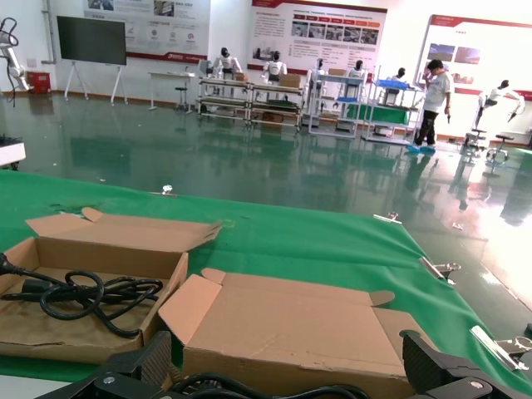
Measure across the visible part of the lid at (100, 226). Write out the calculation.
Real size ~ 31.2 cm
Edge pixels: (32, 219), (213, 239)
Apparent size = sqrt((213 - 32)**2 + (239 - 219)**2) = 182 px
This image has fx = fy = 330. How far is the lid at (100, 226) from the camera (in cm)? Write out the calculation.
Depth = focal length * real size / apparent size = 330 * 31.2 / 182 = 56.6 cm
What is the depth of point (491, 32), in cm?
542.3
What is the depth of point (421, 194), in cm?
354.2
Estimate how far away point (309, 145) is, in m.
4.957
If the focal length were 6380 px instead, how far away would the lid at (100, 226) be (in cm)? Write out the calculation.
Depth = focal length * real size / apparent size = 6380 * 31.2 / 182 = 1093.7 cm
